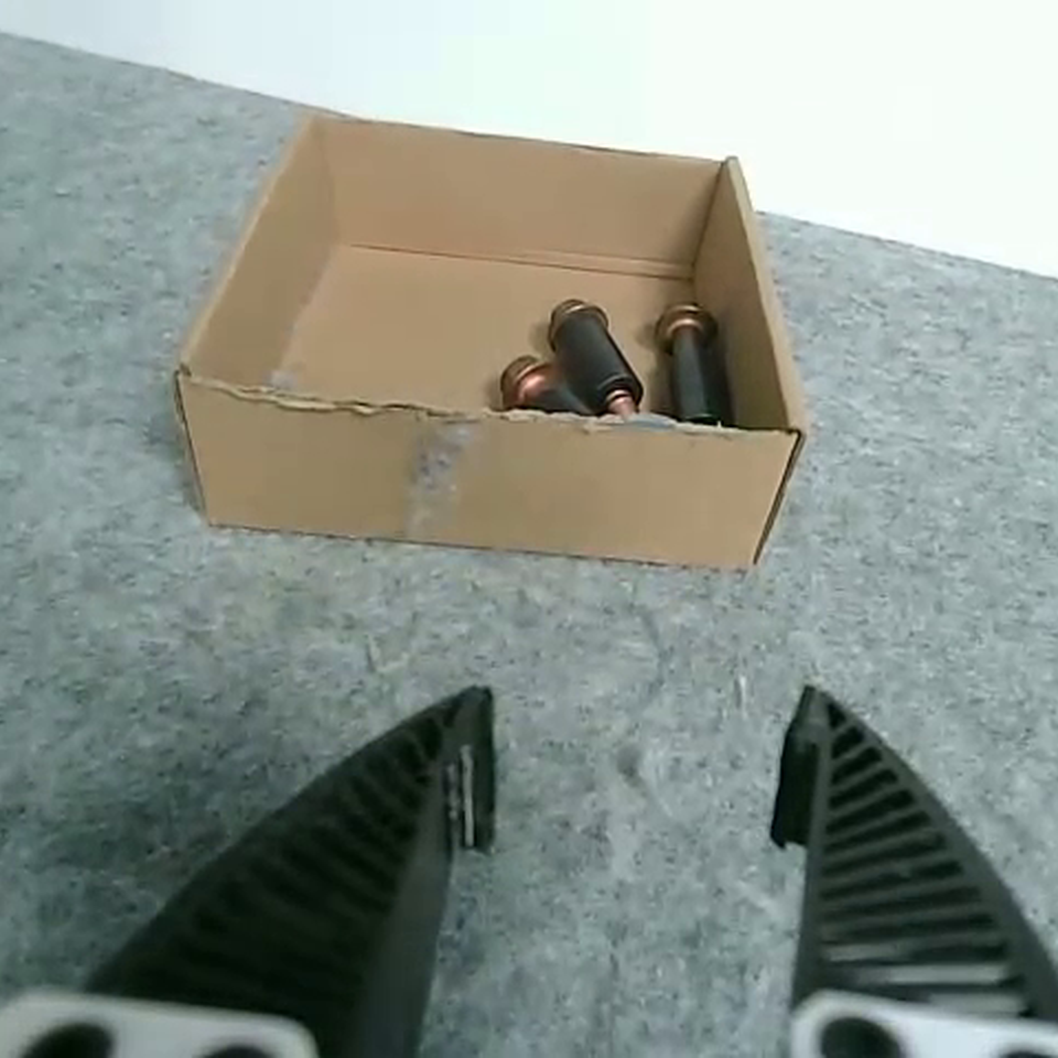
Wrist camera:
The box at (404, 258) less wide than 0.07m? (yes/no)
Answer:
no
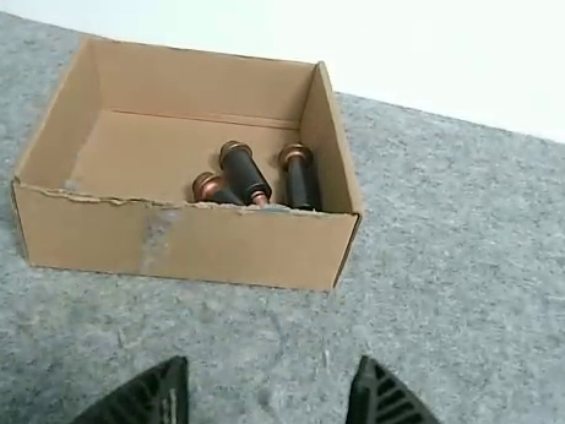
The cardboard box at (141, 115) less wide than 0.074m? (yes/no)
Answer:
no
